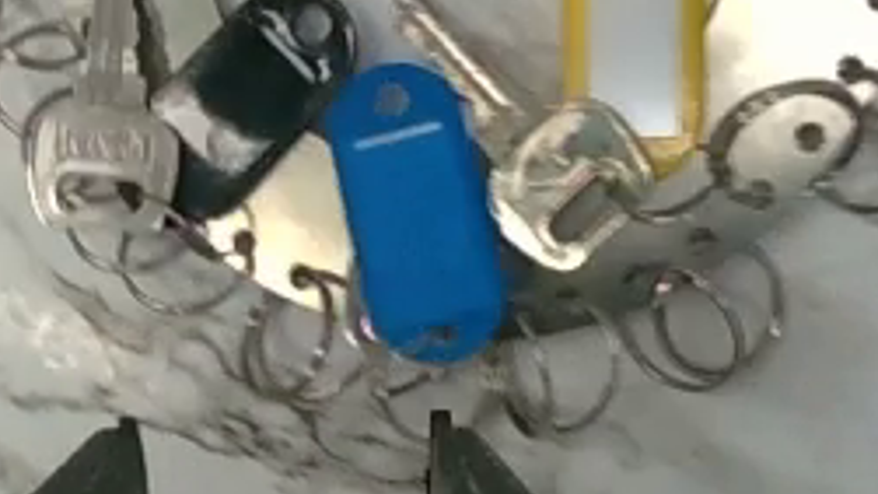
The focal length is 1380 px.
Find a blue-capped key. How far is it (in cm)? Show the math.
Pixel: (414, 173)
Edges: (383, 69), (454, 358)
Size in the image = sqrt((454 - 383)^2 + (358 - 69)^2) = 298 px
Actual size ≈ 4.7 cm
Distance = focal length * actual size / size in the image = 1380 * 4.7 / 298 = 21.8 cm
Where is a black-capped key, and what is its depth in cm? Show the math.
Pixel: (250, 92)
Edges: (196, 49), (294, 139)
Size in the image = sqrt((294 - 196)^2 + (139 - 49)^2) = 133 px
Actual size ≈ 2.2 cm
Distance = focal length * actual size / size in the image = 1380 * 2.2 / 133 = 22.8 cm
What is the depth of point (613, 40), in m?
0.217
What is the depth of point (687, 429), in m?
0.227
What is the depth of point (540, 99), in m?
0.225
